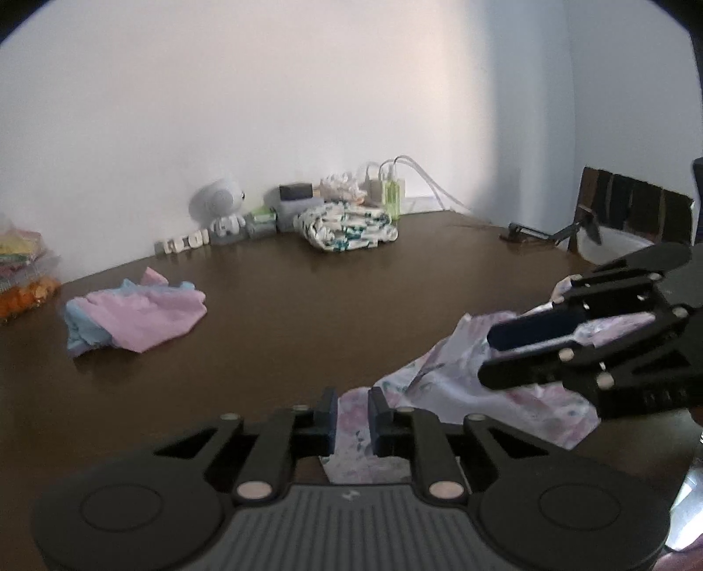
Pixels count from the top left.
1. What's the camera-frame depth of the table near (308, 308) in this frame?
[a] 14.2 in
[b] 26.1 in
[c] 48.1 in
a
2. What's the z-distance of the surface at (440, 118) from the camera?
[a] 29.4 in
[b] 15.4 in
a
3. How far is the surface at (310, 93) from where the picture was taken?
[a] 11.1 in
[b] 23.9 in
b
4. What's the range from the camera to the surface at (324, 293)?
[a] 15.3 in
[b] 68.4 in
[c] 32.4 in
a
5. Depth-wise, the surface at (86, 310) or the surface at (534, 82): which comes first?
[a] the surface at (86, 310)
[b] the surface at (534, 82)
a
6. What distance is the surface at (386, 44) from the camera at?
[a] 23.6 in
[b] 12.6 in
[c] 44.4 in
a
